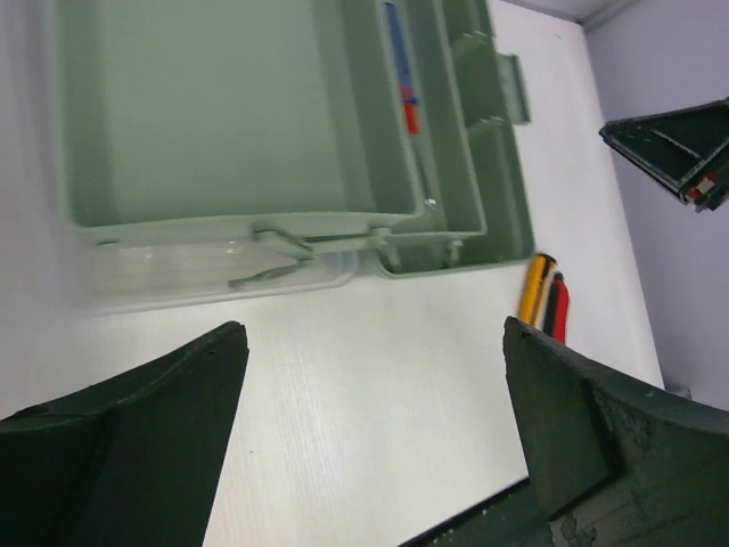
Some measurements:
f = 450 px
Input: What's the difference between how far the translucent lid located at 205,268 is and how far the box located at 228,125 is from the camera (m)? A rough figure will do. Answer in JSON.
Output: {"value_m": 0.17}
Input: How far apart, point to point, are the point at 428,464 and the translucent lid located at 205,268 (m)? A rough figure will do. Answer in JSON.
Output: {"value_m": 0.32}
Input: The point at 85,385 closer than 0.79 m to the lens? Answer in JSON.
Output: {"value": true}
